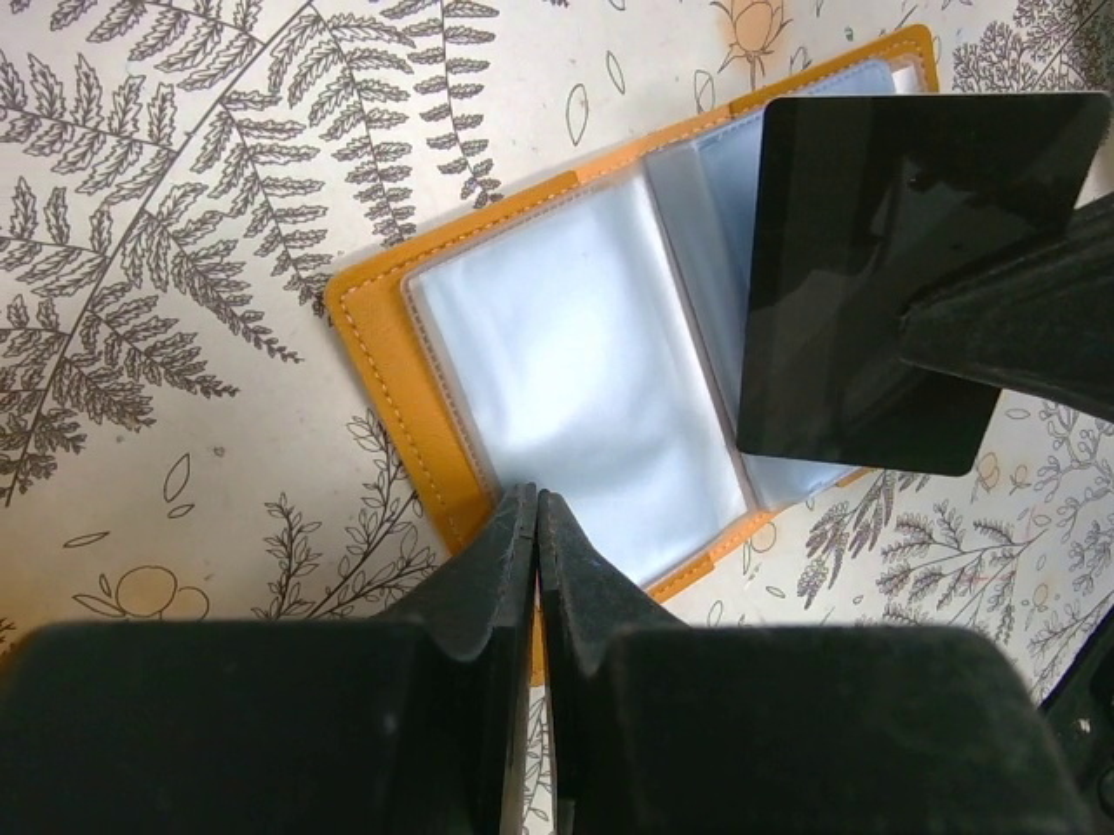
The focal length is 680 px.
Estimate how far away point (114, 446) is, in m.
0.120
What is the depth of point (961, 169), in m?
0.121
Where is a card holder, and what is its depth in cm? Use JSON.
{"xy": [547, 340], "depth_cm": 14.8}
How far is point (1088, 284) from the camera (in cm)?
11.8
